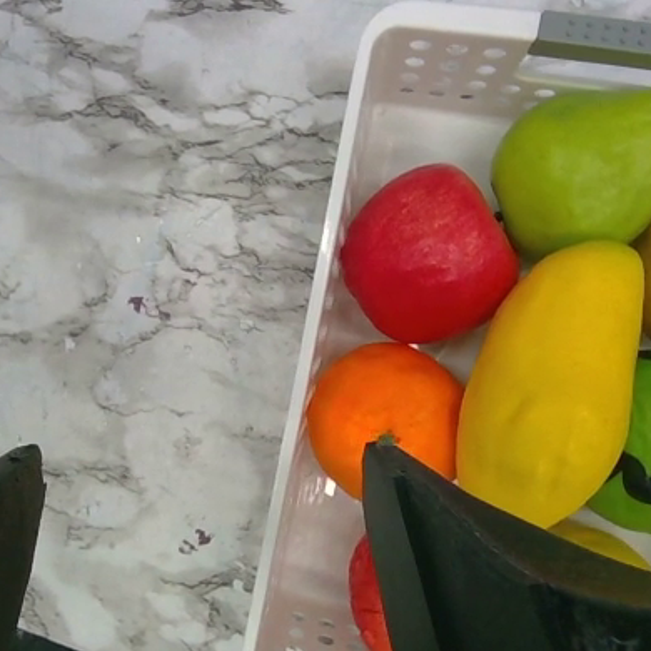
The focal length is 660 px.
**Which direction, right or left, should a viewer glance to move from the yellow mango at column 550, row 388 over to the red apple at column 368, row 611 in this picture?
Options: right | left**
left

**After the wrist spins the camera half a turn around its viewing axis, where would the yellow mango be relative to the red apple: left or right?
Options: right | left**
left

